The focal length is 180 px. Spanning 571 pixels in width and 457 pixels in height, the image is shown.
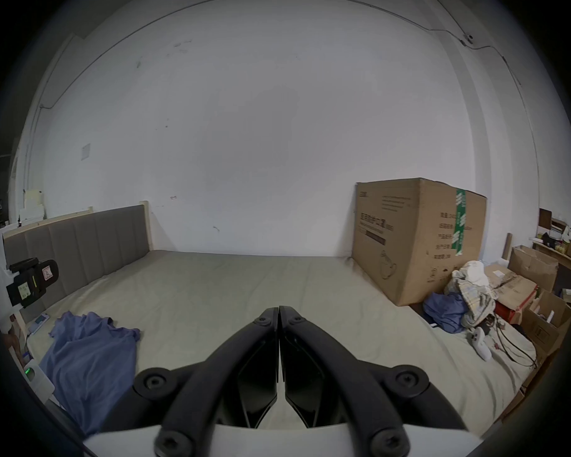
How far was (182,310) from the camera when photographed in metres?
0.522

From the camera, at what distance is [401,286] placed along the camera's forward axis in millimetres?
583

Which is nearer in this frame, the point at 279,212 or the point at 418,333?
the point at 418,333

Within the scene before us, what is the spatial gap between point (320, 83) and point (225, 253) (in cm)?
137.0

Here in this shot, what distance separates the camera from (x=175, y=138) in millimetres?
1015

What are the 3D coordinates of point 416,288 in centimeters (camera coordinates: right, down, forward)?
(52.6, 23.7, 56.2)

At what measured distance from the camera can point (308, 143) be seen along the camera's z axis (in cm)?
104.2

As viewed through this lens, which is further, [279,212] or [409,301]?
[279,212]

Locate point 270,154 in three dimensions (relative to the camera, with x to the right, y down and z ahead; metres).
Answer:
(-0.091, -0.468, 1.056)

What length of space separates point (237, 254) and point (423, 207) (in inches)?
41.55

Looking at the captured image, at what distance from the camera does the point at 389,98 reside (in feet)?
3.106

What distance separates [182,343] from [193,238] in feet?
2.943

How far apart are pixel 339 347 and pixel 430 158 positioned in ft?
5.276

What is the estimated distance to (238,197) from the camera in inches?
43.59

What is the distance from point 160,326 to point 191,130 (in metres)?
1.189

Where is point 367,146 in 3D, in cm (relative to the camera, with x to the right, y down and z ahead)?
(55.2, -55.5, 103.7)

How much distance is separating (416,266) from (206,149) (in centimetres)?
131.5

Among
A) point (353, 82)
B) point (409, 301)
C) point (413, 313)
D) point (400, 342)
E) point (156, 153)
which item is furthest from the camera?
point (156, 153)

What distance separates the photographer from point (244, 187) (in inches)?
43.16

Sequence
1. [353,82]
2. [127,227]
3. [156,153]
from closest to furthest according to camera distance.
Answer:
1. [127,227]
2. [353,82]
3. [156,153]

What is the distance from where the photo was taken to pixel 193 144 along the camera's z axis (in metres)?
1.031

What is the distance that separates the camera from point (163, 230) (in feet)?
3.753

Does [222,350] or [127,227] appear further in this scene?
[127,227]
